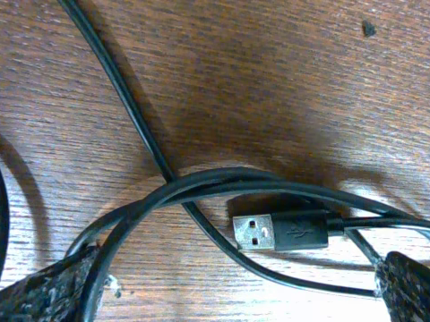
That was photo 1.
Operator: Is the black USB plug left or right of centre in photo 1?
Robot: Right
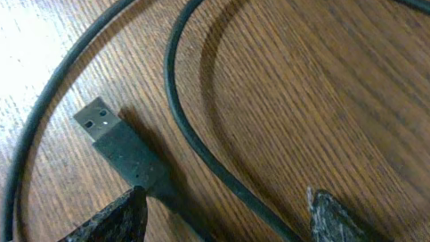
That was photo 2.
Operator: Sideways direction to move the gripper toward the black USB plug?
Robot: Left
